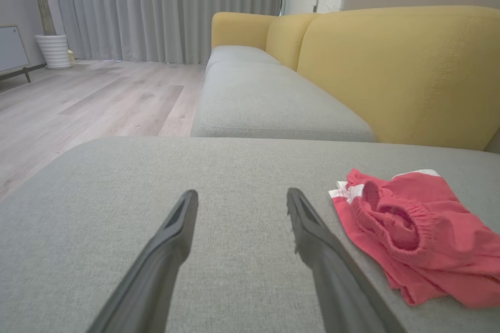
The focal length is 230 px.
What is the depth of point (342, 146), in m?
0.46
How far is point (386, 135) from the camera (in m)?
0.70
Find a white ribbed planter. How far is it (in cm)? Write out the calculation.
Position in the image: (54, 51)
Opposite edges: (42, 53), (68, 48)
Apparent span = sqrt((68 - 42)**2 + (53 - 48)**2) = 26 px
True span ~ 28.5 cm
Depth = focal length * true span / apparent span = 230 * 28.5 / 26 = 252.1 cm
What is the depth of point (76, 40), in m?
3.15
